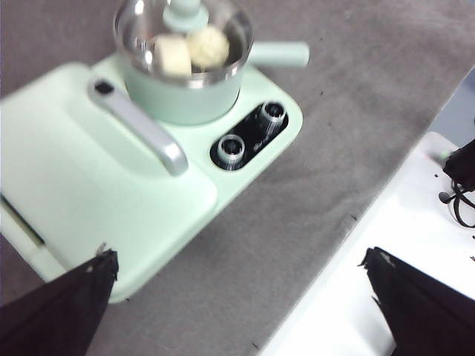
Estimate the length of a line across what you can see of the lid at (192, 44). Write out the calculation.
Real size ≈ 14.9 cm
Edge pixels: (116, 44), (251, 44)
Size in the image = 251 - 116 = 135 px
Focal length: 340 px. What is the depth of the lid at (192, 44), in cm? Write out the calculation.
Distance = focal length × real size / size in the image = 340 × 14.9 / 135 = 37.5 cm
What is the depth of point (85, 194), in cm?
34.7
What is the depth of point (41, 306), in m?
0.084
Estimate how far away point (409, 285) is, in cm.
9.4
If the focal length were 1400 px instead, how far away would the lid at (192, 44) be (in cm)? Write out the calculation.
Distance = focal length × real size / size in the image = 1400 × 14.9 / 135 = 154.5 cm
